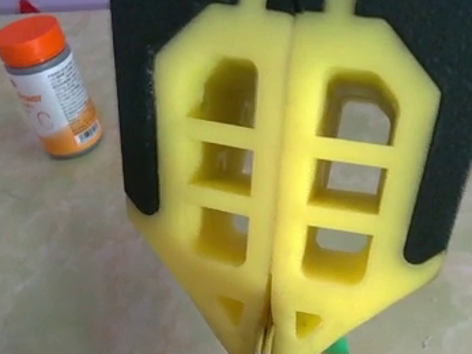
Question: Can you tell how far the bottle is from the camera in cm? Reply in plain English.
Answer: I'd estimate 39.9 centimeters.

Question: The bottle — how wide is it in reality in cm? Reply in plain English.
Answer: I'd say 5.2 centimeters.

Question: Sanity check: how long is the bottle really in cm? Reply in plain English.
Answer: 11.6 centimeters end to end.

